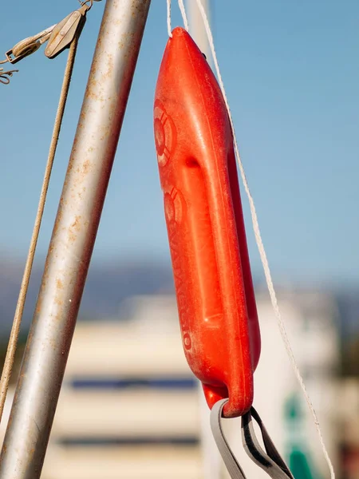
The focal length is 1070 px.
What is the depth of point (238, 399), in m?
1.807
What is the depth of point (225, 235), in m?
1.815
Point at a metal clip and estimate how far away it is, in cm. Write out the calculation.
Pixel: (65, 32)
Endpoints: (46, 56), (87, 5)
Apparent size = sqrt((87 - 46)^2 + (56 - 5)^2) = 65 px
Actual size: about 12.1 cm
Depth = focal length * actual size / apparent size = 1070 * 12.1 / 65 = 199.2 cm
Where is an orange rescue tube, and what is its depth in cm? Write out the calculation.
Pixel: (205, 226)
Endpoints: (176, 28), (234, 414)
Apparent size = sqrt((234 - 176)^2 + (414 - 28)^2) = 390 px
Actual size: about 68.3 cm
Depth = focal length * actual size / apparent size = 1070 * 68.3 / 390 = 187.4 cm
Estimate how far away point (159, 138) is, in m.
1.956
